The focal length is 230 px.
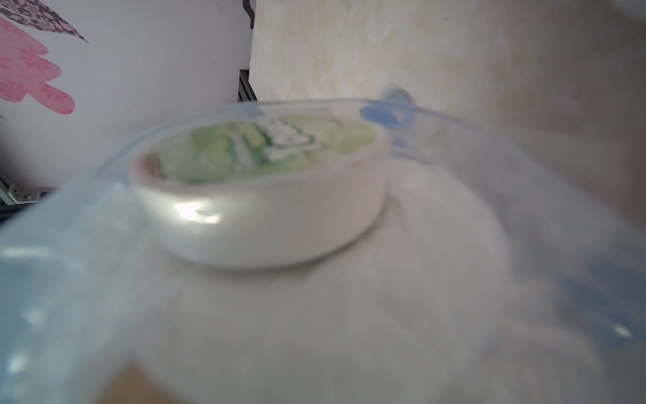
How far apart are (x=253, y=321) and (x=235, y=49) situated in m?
0.499

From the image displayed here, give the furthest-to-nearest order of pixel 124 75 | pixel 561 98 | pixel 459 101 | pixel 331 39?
pixel 124 75 > pixel 331 39 > pixel 459 101 > pixel 561 98

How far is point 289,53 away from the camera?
0.890 ft

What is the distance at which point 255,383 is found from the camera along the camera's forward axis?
0.216 ft

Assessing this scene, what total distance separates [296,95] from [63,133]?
480 mm

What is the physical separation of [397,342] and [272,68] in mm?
343

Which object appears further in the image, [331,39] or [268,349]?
[331,39]

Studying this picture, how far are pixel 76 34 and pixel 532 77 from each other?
0.550 metres

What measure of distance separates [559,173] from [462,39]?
71mm

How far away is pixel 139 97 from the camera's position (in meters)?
0.433

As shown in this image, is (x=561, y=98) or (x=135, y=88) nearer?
(x=561, y=98)

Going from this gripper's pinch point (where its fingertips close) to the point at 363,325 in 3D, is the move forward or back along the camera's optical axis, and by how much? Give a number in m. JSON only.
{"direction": "back", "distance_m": 0.035}

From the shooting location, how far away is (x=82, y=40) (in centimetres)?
35.1

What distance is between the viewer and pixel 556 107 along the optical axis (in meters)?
0.086

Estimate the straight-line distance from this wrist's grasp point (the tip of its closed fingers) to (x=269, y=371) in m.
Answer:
0.043

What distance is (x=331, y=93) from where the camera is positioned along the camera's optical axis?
0.208 m

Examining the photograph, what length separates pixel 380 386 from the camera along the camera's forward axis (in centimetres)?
6.8

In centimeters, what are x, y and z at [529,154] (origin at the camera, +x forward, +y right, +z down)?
(9.3, 8.9, -1.5)

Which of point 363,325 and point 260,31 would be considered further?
point 260,31

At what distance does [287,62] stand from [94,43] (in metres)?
0.335

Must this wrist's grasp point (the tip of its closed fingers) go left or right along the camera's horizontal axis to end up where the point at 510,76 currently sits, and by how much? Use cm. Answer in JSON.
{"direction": "right", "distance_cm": 8.3}

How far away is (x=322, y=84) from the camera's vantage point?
218 mm

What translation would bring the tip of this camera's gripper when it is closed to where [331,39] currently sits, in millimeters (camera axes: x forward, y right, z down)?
(104, 14, -178)

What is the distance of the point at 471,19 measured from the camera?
0.106m

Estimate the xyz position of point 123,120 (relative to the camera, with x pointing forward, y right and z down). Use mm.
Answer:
(449, -380, -136)

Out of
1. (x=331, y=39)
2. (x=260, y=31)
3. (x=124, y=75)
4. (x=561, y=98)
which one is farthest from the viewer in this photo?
(x=124, y=75)

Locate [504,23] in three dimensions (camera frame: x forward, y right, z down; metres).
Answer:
(0.096, 0.081, -0.068)
